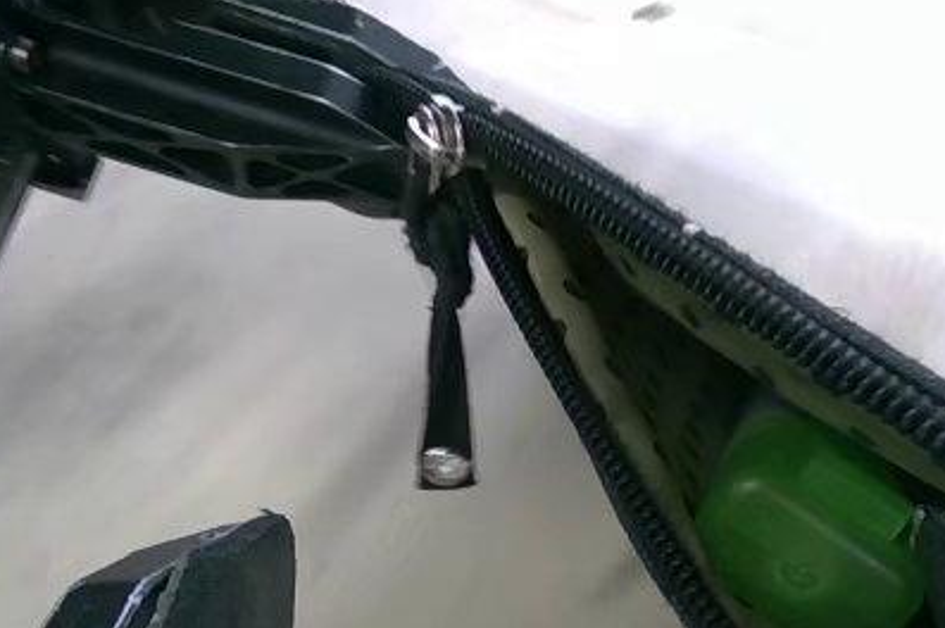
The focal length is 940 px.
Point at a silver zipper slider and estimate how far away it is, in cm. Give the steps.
Location: (434, 134)
Edge pixels: (430, 96), (441, 181)
Apparent size = sqrt((441 - 430)^2 + (181 - 96)^2) = 86 px
Real size: about 1.1 cm
Depth = focal length * real size / apparent size = 940 * 1.1 / 86 = 12.0 cm
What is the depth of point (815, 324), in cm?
8.9
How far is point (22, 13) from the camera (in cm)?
14.4
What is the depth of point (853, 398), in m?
0.087
